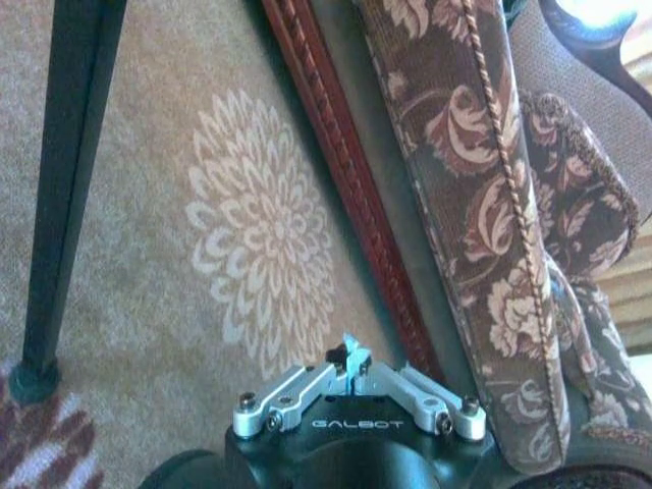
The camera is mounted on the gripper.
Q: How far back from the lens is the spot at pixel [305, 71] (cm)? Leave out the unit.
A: 67.6
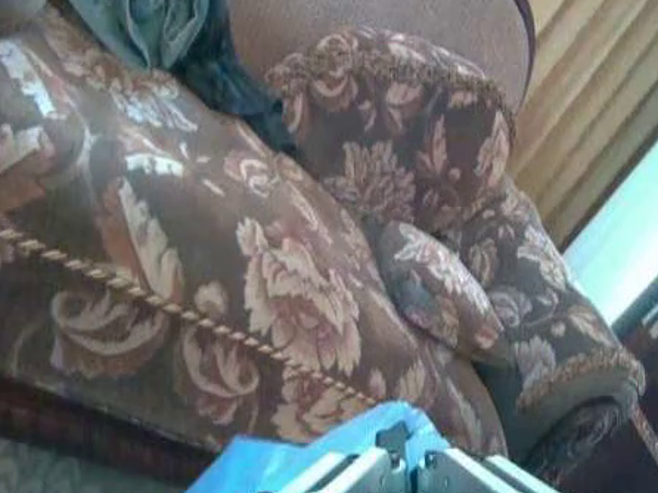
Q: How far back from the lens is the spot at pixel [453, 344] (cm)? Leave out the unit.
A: 111.6
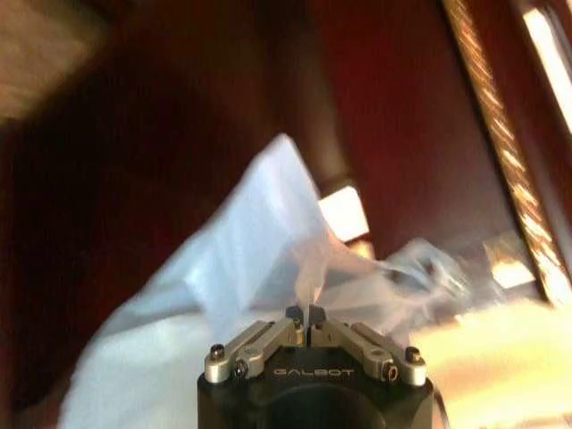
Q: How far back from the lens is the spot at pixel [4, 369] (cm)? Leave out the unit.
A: 47.2
